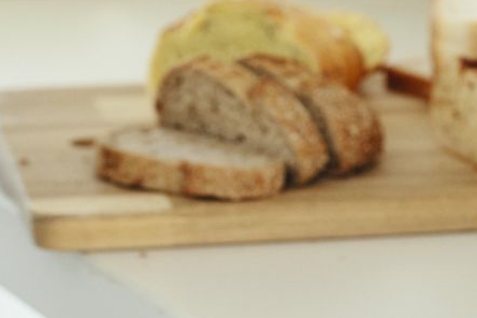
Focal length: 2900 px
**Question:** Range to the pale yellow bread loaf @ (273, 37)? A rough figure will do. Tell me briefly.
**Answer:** Roughly 2.0 meters.

